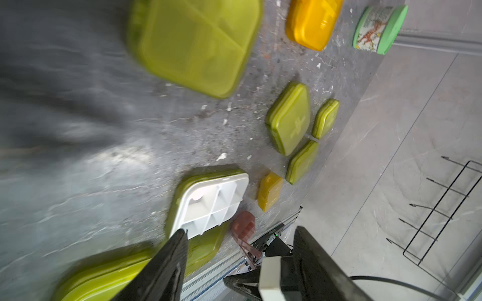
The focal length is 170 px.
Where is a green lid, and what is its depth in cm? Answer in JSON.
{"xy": [302, 161], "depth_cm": 34.0}
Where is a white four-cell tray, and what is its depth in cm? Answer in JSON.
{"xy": [211, 200], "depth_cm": 16.5}
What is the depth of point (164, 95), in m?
0.108
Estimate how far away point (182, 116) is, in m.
0.124
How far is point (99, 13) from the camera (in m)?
0.073
